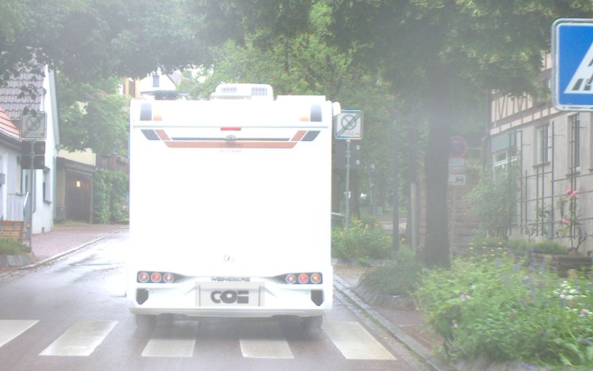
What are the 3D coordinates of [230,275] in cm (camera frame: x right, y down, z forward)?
(-70, 94, 1887)

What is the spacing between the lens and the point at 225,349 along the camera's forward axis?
1889cm

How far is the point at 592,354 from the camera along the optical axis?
48.2 ft

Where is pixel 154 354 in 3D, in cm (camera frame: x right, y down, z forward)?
(-150, 177, 1873)

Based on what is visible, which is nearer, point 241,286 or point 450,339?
point 450,339

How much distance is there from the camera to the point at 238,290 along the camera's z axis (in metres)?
18.9

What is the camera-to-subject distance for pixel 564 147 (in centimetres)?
3894

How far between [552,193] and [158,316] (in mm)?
21949

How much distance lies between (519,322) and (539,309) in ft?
2.41

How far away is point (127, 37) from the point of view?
37.6m

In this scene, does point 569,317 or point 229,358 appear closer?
point 569,317

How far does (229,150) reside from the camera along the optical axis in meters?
19.0

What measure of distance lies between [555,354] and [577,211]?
23.0 metres

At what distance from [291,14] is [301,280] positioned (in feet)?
32.2

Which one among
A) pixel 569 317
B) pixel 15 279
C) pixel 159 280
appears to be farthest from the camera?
pixel 15 279

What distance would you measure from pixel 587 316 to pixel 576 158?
22895 millimetres

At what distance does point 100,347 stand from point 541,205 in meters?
23.3

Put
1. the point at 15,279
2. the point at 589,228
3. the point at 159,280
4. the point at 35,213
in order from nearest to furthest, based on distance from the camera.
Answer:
the point at 159,280 → the point at 15,279 → the point at 589,228 → the point at 35,213

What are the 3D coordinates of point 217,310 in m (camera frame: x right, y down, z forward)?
(-0.84, 1.31, 18.85)

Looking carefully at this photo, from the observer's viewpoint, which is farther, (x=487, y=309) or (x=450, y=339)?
(x=450, y=339)

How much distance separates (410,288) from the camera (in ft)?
83.5

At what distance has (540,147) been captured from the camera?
40.5m

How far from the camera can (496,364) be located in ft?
51.6
